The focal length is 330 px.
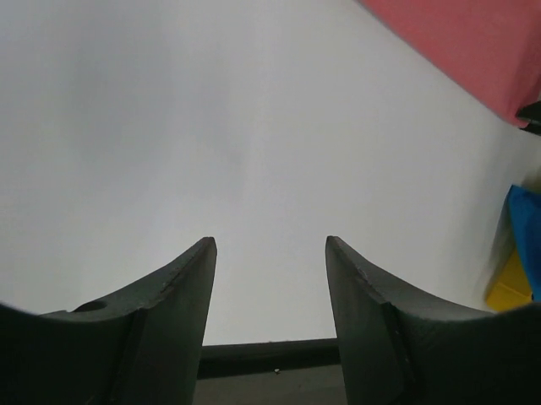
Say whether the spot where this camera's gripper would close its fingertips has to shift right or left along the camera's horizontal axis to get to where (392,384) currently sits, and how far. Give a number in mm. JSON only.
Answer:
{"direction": "right", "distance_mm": 28}

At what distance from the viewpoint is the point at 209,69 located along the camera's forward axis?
0.817 feet

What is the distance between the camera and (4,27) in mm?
201

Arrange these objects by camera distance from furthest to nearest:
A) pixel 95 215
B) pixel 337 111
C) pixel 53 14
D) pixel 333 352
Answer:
1. pixel 333 352
2. pixel 337 111
3. pixel 95 215
4. pixel 53 14

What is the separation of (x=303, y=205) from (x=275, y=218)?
2.9cm

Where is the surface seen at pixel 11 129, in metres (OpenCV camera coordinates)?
(-0.175, -0.050, 0.216)

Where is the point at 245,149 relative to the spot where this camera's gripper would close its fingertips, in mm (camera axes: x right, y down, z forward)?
(-21, -64, 126)

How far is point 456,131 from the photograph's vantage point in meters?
0.35

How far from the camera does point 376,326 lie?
79 millimetres

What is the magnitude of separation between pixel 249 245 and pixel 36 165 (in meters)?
0.17

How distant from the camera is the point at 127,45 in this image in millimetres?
225

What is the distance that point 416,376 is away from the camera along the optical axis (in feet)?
0.20

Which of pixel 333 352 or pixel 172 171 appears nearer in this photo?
pixel 172 171

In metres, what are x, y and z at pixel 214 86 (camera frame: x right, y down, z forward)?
(-0.046, -0.092, 0.254)

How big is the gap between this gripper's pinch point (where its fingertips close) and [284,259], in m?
0.17

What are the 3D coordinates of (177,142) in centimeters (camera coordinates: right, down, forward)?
(-7.5, -4.9, 25.4)

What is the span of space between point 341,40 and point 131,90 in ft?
0.58

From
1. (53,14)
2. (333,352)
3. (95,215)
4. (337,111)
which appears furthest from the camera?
(333,352)

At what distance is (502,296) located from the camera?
43.3cm

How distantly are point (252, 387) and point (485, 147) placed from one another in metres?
0.37

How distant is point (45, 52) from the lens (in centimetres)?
21.1

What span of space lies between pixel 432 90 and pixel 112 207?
31.4cm

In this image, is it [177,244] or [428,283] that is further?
[428,283]

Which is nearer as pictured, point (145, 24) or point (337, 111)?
point (145, 24)

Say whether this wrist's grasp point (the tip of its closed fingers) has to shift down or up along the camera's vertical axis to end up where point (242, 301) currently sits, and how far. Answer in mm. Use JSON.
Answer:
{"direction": "down", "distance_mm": 75}

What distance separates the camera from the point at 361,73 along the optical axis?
29.2 cm

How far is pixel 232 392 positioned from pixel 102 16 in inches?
13.81
